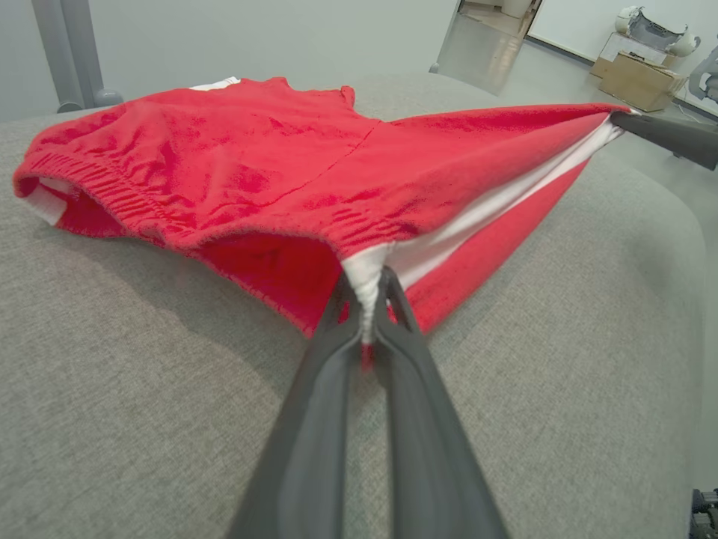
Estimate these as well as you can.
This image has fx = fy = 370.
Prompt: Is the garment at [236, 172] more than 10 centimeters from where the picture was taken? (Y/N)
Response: Y

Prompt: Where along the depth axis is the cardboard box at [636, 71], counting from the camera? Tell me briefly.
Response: Roughly 277.5 centimeters from the viewpoint.

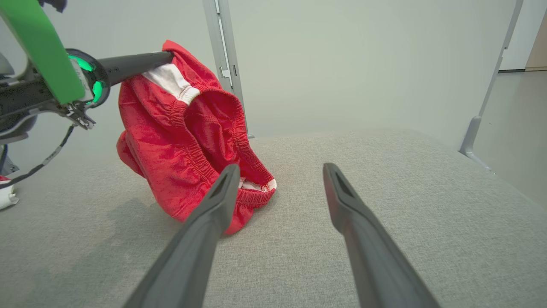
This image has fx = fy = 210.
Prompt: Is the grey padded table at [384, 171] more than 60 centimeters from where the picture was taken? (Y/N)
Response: N

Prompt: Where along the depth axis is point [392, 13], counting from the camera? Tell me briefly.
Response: Roughly 66.5 centimeters from the viewpoint.

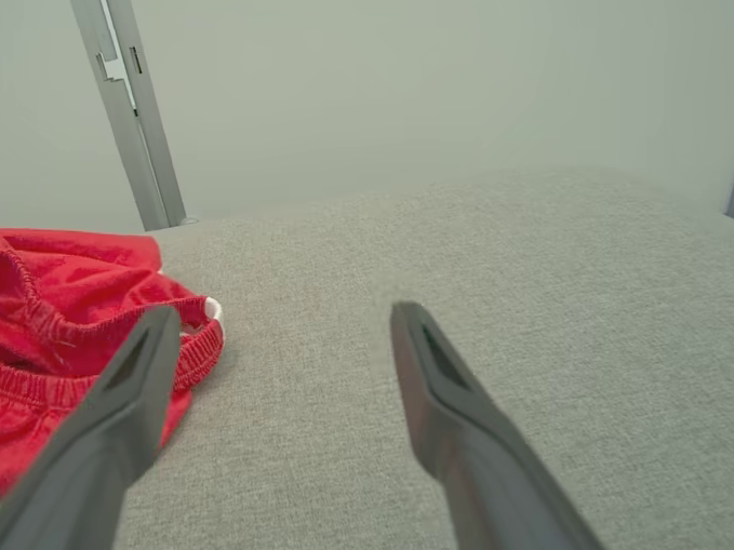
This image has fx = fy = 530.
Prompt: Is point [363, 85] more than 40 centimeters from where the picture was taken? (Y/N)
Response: Y

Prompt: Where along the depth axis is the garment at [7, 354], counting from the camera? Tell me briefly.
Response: Roughly 24.6 centimeters from the viewpoint.

